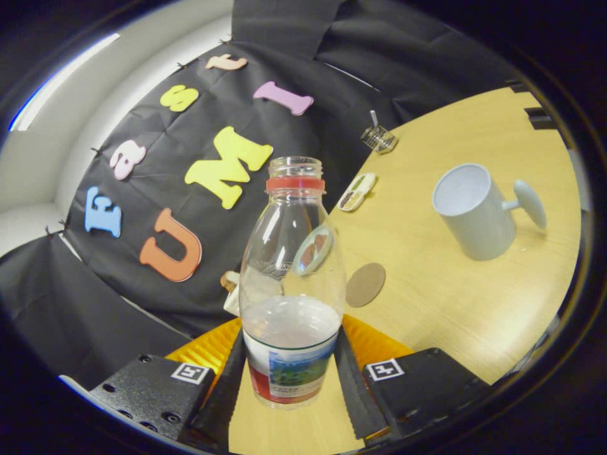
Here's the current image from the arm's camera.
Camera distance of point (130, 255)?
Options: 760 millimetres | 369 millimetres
760 millimetres
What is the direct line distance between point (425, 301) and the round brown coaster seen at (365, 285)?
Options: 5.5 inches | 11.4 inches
5.5 inches
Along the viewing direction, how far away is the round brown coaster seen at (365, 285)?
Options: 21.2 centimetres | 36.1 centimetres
36.1 centimetres
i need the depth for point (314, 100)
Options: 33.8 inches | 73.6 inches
33.8 inches
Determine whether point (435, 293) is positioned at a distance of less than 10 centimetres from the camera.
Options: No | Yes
No
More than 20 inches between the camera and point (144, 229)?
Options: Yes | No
Yes
